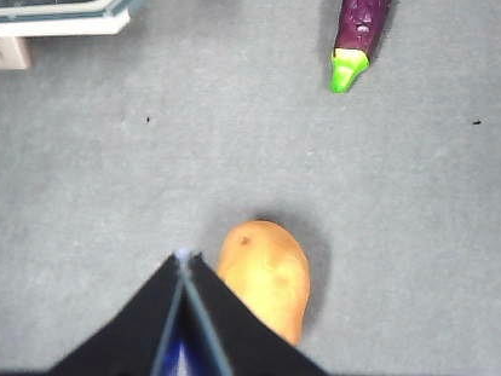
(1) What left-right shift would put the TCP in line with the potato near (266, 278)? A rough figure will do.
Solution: Something like 5 cm to the right.
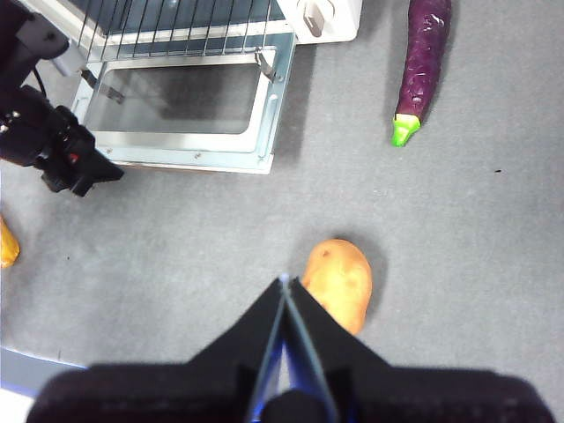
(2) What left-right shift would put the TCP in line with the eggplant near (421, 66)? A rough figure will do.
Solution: Something like 13 cm to the right.
